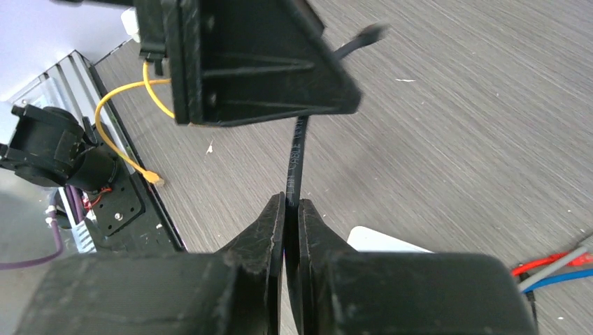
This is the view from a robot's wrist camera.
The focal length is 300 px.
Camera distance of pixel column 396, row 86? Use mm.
Roughly 410 millimeters.
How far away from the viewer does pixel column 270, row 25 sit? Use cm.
Estimated at 11.6 centimeters.
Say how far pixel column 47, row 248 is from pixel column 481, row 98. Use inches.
Around 25.5 inches, point to point.
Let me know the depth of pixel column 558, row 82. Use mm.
I'd estimate 362 millimeters.
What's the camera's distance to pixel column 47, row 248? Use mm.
453 millimeters from the camera.
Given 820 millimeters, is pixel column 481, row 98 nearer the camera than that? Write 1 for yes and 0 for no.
1
